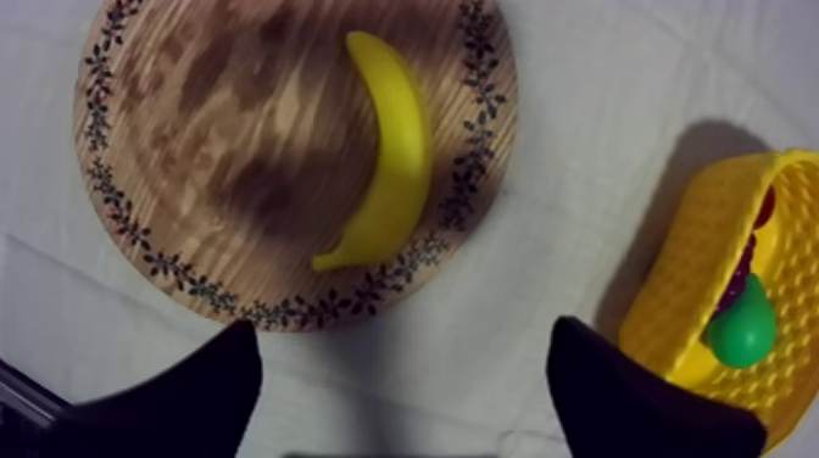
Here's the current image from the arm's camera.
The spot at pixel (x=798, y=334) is 5.4 cm above the table.
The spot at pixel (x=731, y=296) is 4.4 cm above the table.
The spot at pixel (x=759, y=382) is 4.5 cm above the table.
